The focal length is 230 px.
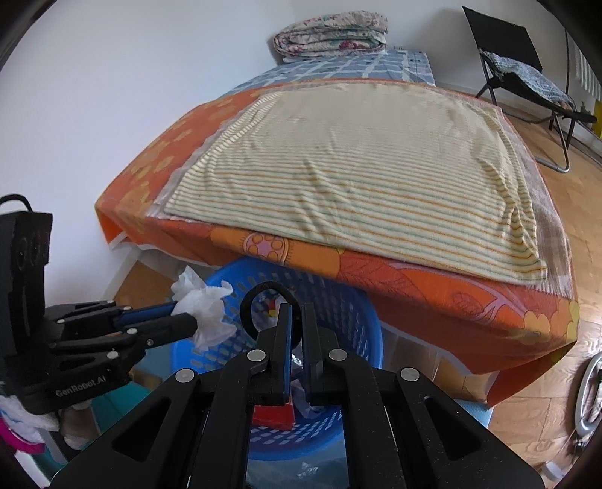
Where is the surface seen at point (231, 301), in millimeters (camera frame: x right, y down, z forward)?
(-97, 77, 332)

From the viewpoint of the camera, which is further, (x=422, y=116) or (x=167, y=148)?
(x=167, y=148)

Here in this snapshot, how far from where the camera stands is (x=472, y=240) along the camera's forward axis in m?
0.178

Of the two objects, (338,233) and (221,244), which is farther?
(221,244)

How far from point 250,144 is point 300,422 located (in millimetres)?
482

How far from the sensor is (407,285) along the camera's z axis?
0.178 metres

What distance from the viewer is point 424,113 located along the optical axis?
12.56 inches

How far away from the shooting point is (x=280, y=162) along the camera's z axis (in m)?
0.304

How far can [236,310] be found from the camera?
1.141 feet

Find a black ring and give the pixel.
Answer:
(248,301)

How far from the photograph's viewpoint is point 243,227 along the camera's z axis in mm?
255

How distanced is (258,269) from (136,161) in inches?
28.25

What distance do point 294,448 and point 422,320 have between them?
185 mm

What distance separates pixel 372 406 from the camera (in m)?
0.051

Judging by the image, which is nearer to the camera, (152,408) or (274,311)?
(152,408)

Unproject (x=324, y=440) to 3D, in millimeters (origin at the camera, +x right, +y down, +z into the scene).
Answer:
(25, 169, 153)

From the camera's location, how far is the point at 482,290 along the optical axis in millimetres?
154

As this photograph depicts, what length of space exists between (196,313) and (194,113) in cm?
91.7
